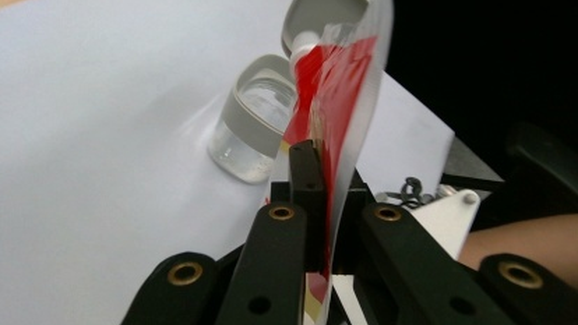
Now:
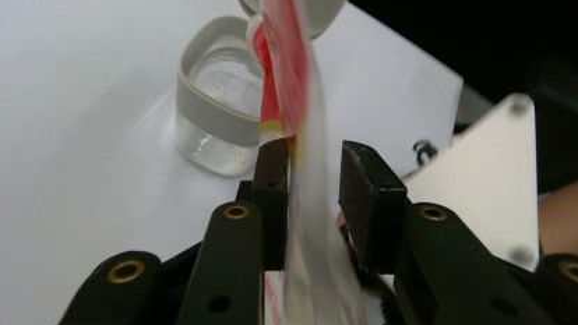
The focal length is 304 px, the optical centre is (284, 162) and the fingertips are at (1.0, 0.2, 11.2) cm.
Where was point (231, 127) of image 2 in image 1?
[262, 138]
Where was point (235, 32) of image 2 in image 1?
[275, 68]
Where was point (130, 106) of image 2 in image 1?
[175, 112]
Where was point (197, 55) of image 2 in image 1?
[247, 78]
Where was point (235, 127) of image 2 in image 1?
[266, 138]
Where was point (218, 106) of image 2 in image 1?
[256, 118]
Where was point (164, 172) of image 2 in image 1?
[196, 171]
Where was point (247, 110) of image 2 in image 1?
[275, 126]
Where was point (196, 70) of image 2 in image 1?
[243, 90]
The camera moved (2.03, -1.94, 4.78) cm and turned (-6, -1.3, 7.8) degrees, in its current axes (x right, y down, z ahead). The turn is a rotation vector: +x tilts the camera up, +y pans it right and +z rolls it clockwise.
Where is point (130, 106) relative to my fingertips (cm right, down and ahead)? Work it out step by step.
Same point in image 1: (175, 112)
Lens distortion: small
With the camera's turn undone = (175, 112) rotated by (6, 1.3, -7.8) degrees = (173, 94)
Parallax in x = 173 - 130 = 43 px
Pixels from centre = 173 - 284 = -111 px
Depth = (focal length · move right - pixels from centre · move ahead) / parallax = (304 · 2.03 - (-111) · 4.78) / 43 = (617.12 - (-530.58)) / 43 = 1147.7 / 43 = 26.7 cm
Right of the camera ≈ -13.7 cm
Down from the camera ≈ -4.9 cm
From the fingertips = (right, down, depth) - fingertips = (-13.7, -4.9, 26.7) - (1.0, 0.2, 11.2) = (-14.7, -5.1, 15.5) cm
Would the fingertips close on that exact spot? no
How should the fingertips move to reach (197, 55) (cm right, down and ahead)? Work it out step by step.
Same point in image 1: (247, 78)
Lens distortion: small
With the camera's turn undone = (247, 78) rotated by (6, 1.3, -7.8) degrees = (239, 49)
Parallax in x = 239 - 197 = 42 px
Pixels from centre = 239 - 284 = -45 px
Depth = (focal length · move right - pixels from centre · move ahead) / parallax = (304 · 2.03 - (-45) · 4.78) / 42 = (617.12 - (-215.1)) / 42 = 832.22 / 42 = 19.8 cm
Right of the camera = (x - centre x) · depth / focal length = (197 - 284) · 19.8 / 304 = -5.7 cm
Down from the camera = (y - centre y) · depth / focal length = (55 - 162) · 19.8 / 304 = -7.0 cm
From the fingertips = (right, down, depth) - fingertips = (-5.7, -7.0, 19.8) - (1.0, 0.2, 11.2) = (-6.7, -7.2, 8.6) cm
Would the fingertips close on that exact spot? no
